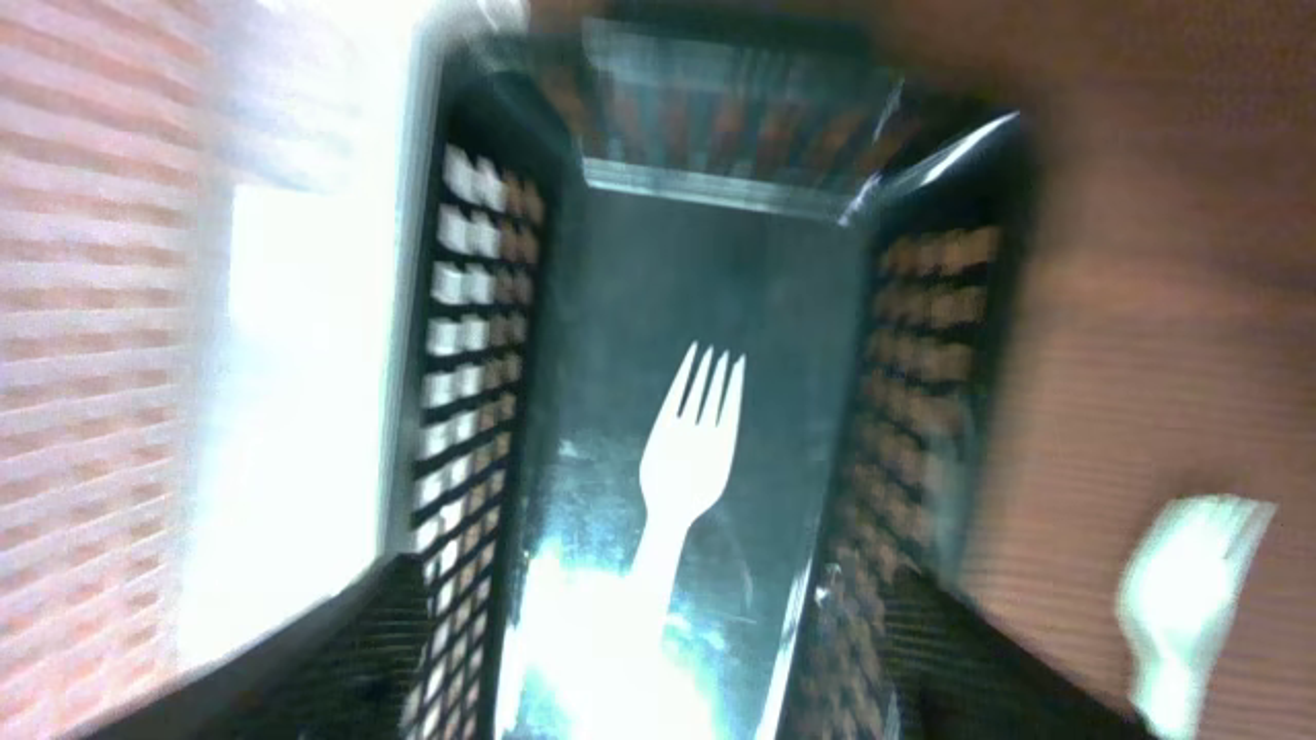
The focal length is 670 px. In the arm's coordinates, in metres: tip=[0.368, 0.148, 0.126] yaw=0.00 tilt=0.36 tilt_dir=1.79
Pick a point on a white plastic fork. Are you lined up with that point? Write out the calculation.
White plastic fork: pixel (691, 438)
Where the gripper would land: (686, 442)
Offset right in the picture ≈ 0.002 m
Offset up in the picture ≈ 0.001 m
Picture right, in the arm's axes = (cos(yaw), sin(yaw)) = (cos(0.00), sin(0.00)) = (1.000, 0.000)
Picture up, in the arm's axes = (-sin(yaw), cos(yaw)) = (0.000, 1.000)
Move = offset right × picture right + offset up × picture up = 0.002 × (1.000, 0.000) + 0.001 × (0.000, 1.000) = (0.002, 0.001) m
Goal = tip + move = (0.368, 0.148) + (0.002, 0.001) = (0.370, 0.149) m
Length of the move = √(0.002² + 0.001²) = 0.002 m
Lined up (within 0.02 m)? 0.002 < 0.02, so yes
